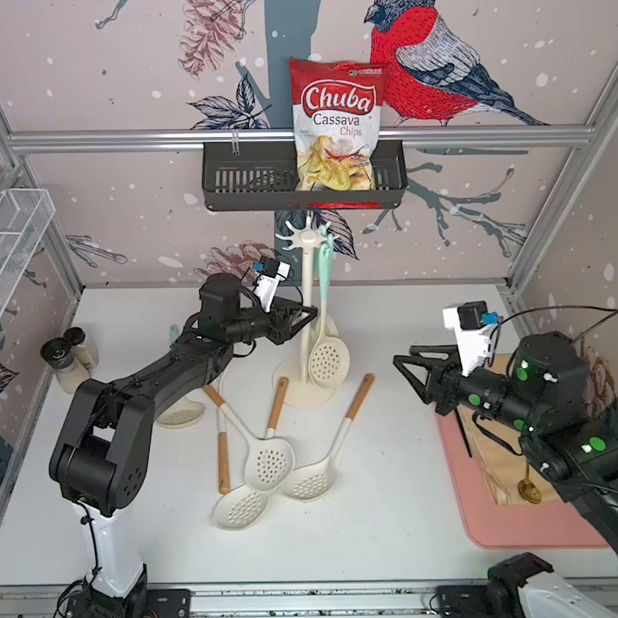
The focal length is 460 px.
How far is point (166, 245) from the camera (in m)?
1.192
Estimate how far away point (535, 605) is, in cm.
61.4
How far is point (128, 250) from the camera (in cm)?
120.0
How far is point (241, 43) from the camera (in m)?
0.846
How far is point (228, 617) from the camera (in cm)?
75.5
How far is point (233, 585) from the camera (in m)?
0.779
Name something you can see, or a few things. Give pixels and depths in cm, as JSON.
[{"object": "cream salt shaker", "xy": [86, 358], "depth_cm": 102.7}, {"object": "Chuba cassava chips bag", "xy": [338, 106], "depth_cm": 83.0}, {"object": "cream skimmer round head", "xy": [245, 506], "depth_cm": 84.8}]
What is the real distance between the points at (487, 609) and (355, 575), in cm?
20.8
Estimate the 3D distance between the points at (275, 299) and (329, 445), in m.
0.340
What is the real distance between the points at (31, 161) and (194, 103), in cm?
38.3
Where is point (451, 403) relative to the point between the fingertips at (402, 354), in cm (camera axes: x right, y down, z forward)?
4.5, 5.9, -7.4
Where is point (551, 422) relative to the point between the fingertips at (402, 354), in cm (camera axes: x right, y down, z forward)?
12.2, 6.4, -16.7
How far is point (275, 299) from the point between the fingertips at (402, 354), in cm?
23.6
